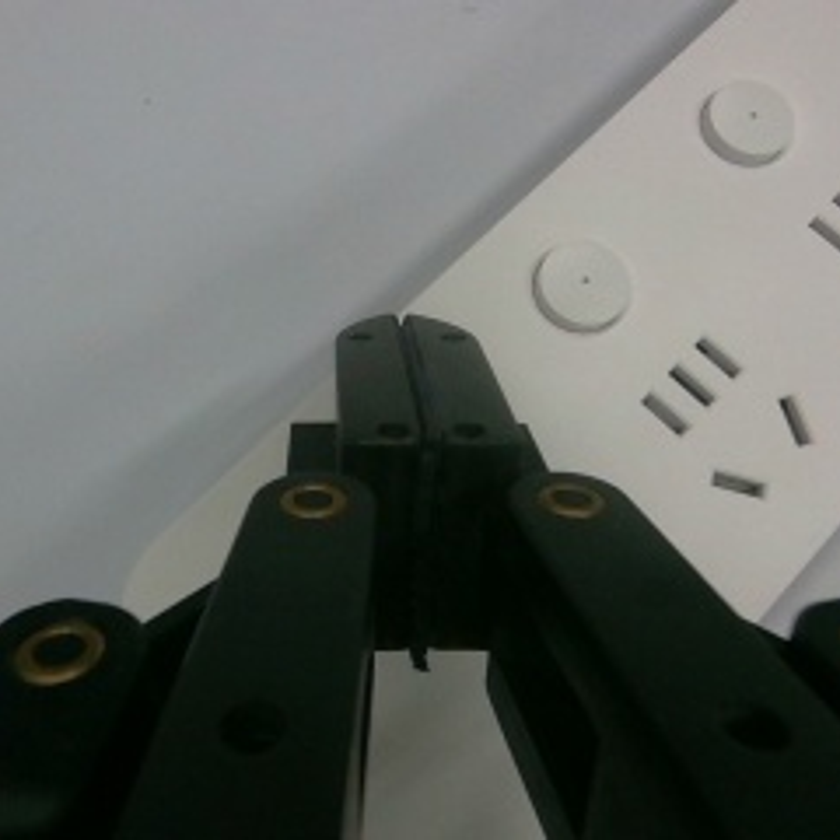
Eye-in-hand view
grip width for the round button at (747, 113) (millimeters): 16
the power strip camera distance (millimeters): 121
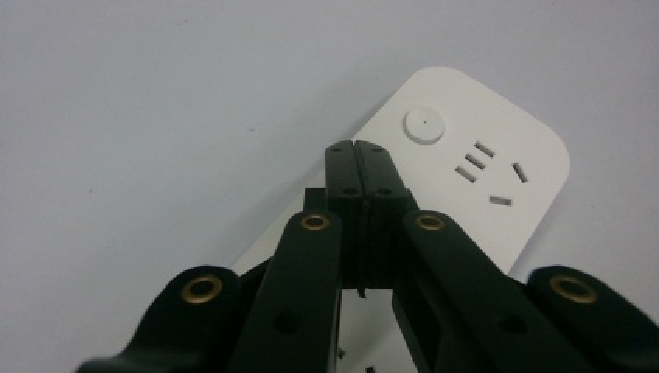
the round button camera distance (millimeters): 126
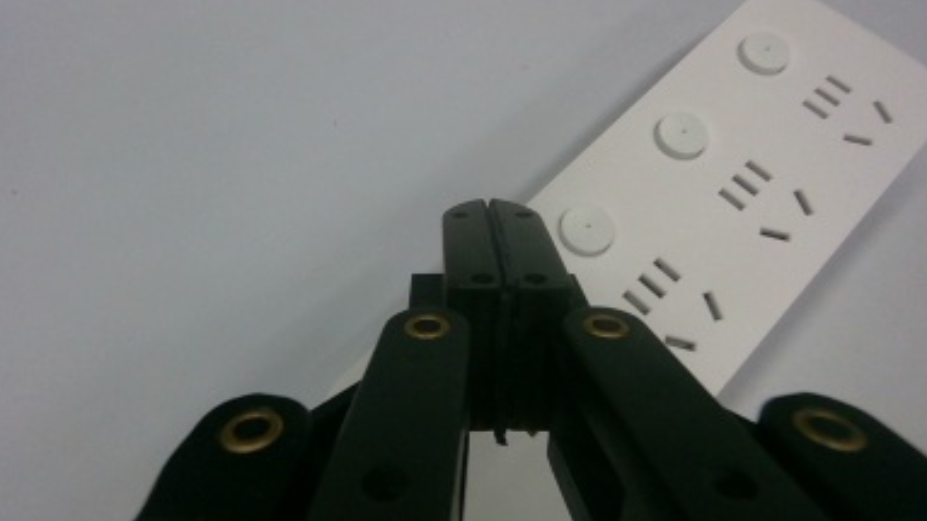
the power strip at (700, 212) camera distance (millimeters): 147
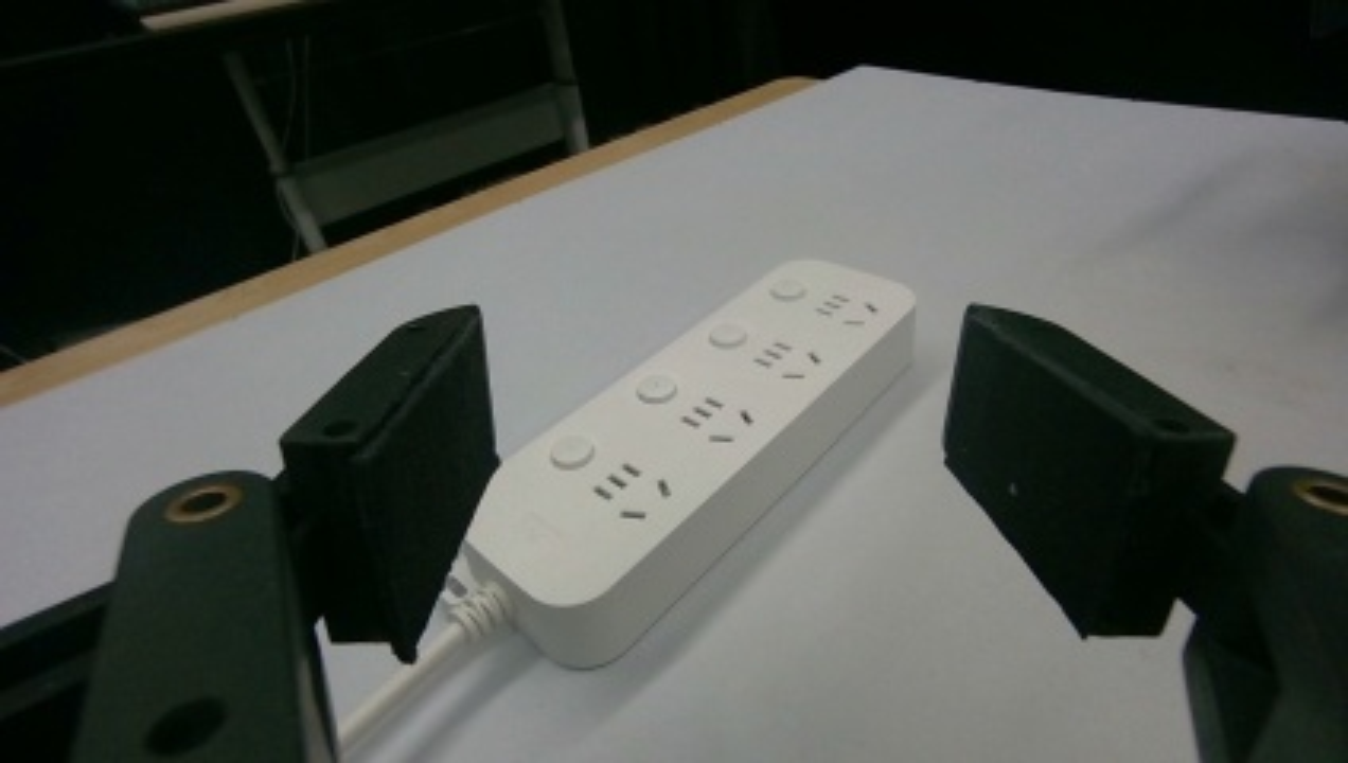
the power strip camera distance (millimeters): 224
